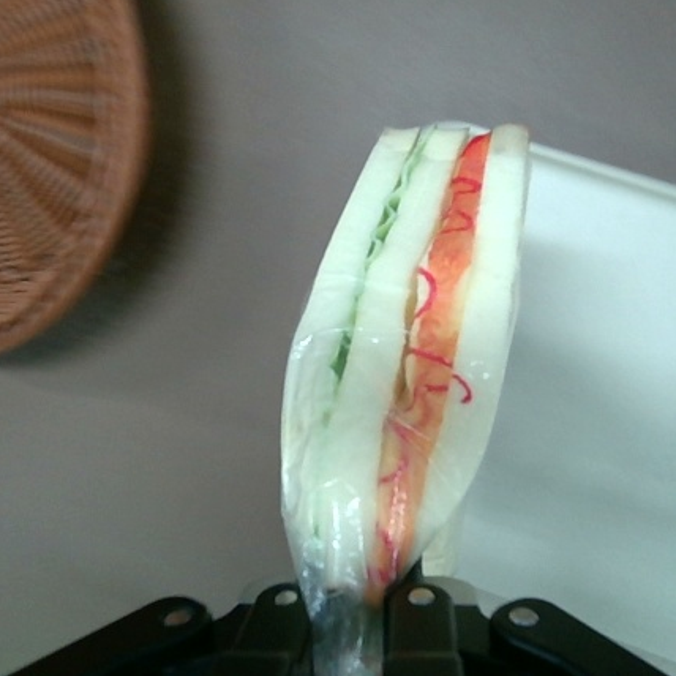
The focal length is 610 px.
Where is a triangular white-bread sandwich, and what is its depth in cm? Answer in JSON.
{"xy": [401, 343], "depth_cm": 14.1}
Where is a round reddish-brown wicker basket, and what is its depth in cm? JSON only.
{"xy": [26, 52], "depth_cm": 33.0}
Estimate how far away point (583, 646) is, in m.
0.101
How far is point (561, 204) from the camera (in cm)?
31.2
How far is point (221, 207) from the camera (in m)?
0.344
